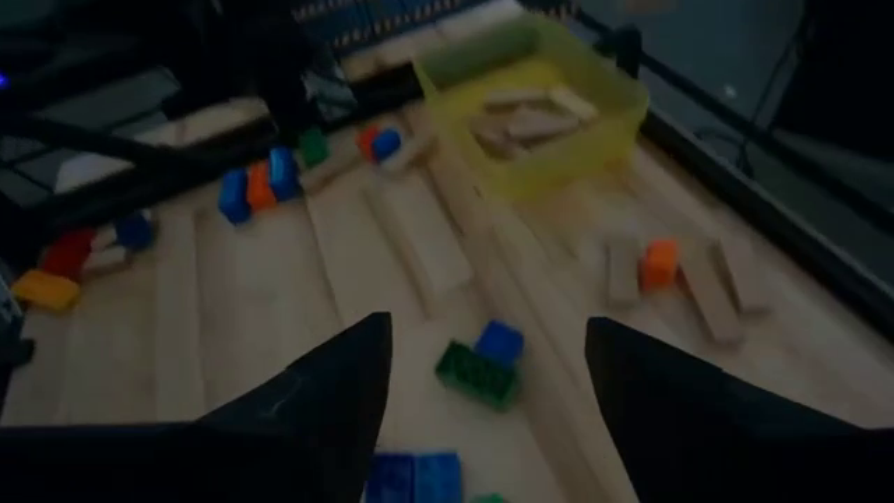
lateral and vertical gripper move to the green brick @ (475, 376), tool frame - right by 0.8 centimetres, then down by 16.3 centimetres
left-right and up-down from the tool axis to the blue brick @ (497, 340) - right by 2.8 centimetres, then down by 14.4 centimetres
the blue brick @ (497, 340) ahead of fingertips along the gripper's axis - 23.3 centimetres
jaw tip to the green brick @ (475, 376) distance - 26.5 centimetres
